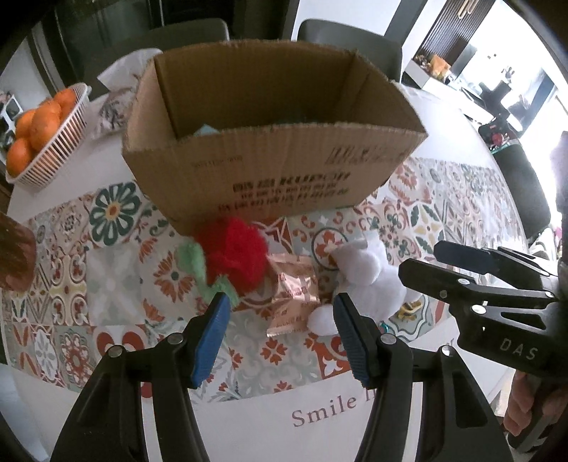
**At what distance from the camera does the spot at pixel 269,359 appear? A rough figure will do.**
21 cm

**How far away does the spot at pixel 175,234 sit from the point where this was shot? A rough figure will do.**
24 cm

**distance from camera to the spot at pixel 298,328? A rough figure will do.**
21 cm

